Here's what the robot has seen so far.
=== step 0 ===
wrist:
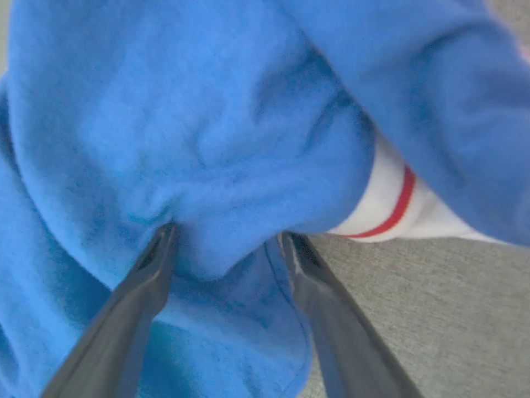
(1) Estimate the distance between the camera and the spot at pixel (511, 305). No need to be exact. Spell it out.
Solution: Twelve centimetres
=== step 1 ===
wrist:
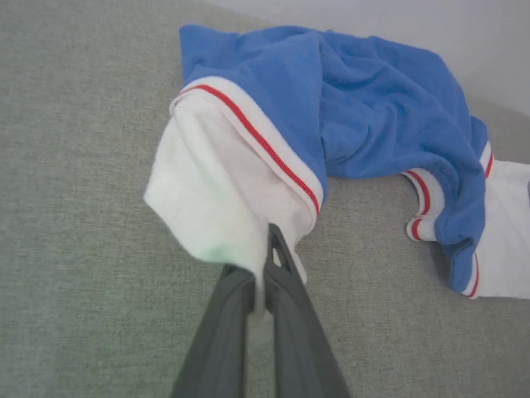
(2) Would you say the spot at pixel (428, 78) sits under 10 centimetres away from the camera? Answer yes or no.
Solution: No
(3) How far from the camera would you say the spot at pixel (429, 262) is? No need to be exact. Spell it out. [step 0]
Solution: Twelve centimetres
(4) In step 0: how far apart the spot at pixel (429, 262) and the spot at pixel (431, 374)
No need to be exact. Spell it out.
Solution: Five centimetres
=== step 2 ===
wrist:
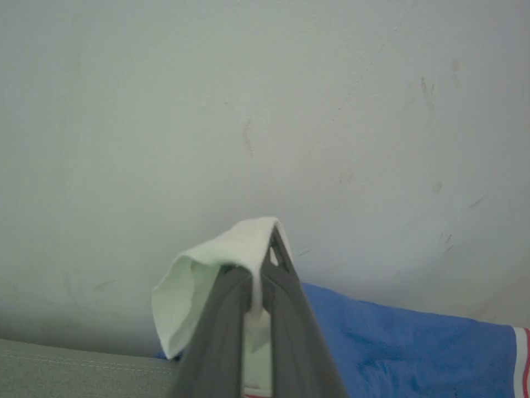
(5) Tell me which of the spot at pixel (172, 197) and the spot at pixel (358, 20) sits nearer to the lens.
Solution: The spot at pixel (358, 20)
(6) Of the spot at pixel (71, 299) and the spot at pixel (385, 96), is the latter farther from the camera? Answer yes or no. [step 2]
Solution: No
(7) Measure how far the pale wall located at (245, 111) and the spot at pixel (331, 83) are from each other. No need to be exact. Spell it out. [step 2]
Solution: Seven centimetres
